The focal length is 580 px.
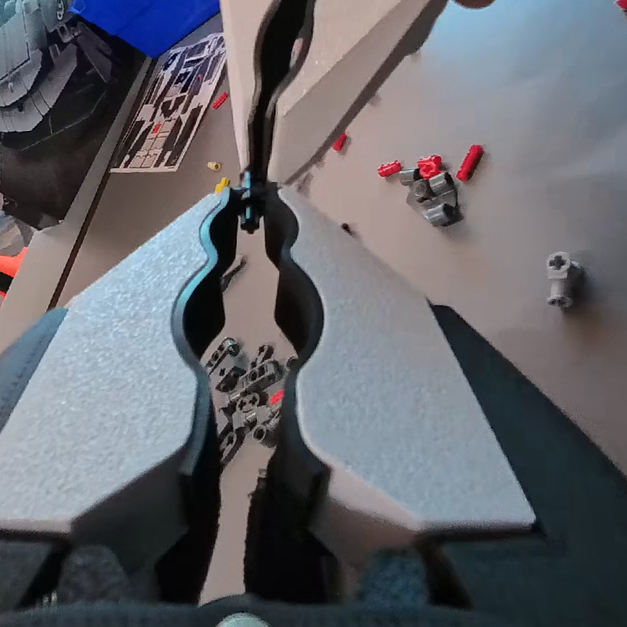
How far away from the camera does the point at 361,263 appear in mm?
106

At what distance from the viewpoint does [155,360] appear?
83 mm

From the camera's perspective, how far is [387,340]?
90 mm

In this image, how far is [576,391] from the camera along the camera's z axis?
180mm

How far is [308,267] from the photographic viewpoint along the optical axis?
0.103m

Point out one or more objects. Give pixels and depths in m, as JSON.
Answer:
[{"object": "grey connector", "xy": [561, 276], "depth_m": 0.187}, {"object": "small black pin", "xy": [250, 203], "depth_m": 0.139}]

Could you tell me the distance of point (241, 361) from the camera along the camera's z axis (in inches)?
11.46

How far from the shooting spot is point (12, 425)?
2.84 inches

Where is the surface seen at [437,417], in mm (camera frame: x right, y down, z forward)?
(15, 13, 80)

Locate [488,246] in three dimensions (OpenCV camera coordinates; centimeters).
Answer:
(6.2, -2.7, 22.0)

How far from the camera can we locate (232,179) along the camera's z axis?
1.227ft
